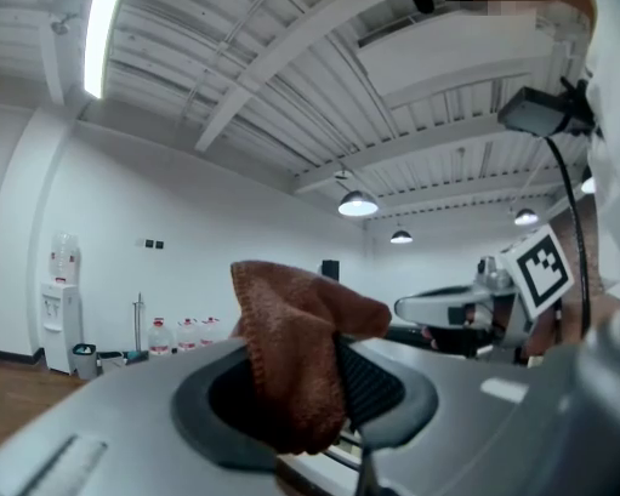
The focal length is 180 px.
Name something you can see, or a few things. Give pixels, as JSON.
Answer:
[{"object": "cloth", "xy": [289, 341]}]

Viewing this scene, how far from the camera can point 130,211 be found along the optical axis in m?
1.218

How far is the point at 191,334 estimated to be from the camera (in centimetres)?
150.7

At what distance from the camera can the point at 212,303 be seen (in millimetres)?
1797

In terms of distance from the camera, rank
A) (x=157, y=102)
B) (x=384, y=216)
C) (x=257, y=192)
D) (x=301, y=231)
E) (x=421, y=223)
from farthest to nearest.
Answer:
(x=384, y=216), (x=421, y=223), (x=301, y=231), (x=257, y=192), (x=157, y=102)

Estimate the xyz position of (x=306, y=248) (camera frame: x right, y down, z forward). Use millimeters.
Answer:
(-56, -1, 2827)

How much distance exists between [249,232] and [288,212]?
0.693 m

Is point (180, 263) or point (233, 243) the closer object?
point (180, 263)

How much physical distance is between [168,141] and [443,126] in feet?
8.744

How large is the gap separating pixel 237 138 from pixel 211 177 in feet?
1.738

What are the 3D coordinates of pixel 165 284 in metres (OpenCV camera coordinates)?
(-1.412, 0.368, 1.464)

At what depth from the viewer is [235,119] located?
1.451 m

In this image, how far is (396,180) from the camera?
248.7 centimetres

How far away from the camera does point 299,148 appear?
6.364 feet

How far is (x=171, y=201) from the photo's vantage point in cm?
151.3

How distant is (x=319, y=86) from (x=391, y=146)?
36.30 inches

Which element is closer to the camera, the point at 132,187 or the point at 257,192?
the point at 132,187

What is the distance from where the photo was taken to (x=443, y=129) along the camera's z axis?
1306mm
